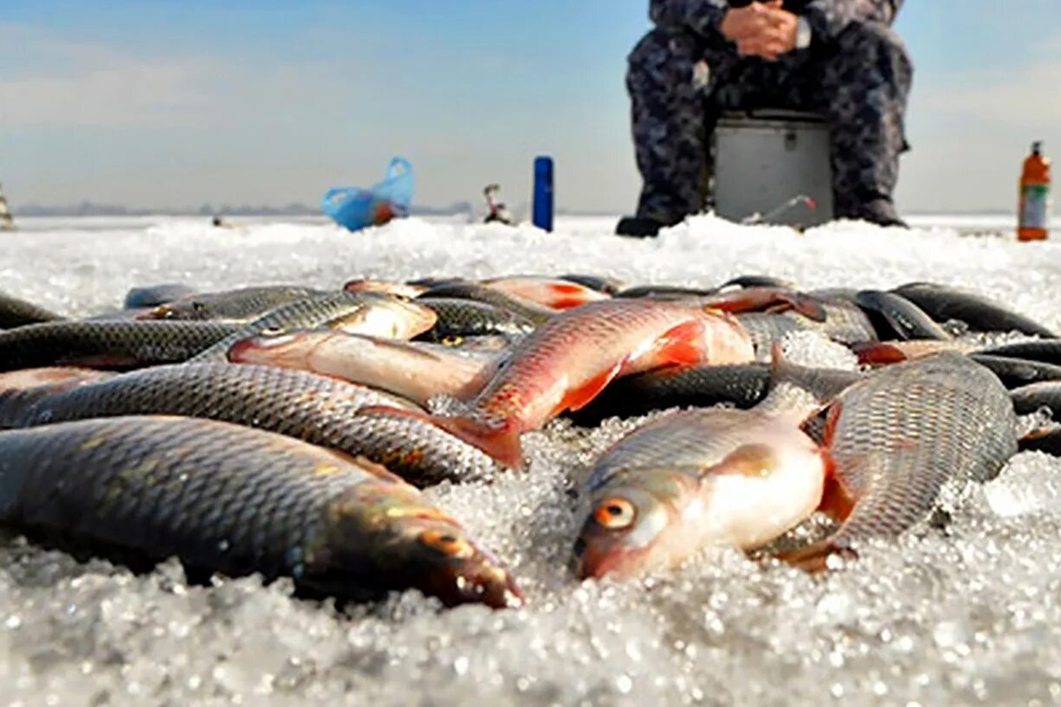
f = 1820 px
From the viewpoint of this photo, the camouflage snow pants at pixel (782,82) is 491 cm away.
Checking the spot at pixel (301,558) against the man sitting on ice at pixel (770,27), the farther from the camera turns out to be the man sitting on ice at pixel (770,27).
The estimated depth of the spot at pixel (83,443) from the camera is 234 cm.
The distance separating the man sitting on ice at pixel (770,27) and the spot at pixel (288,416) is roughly 258 cm.
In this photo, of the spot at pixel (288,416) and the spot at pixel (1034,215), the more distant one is the spot at pixel (1034,215).
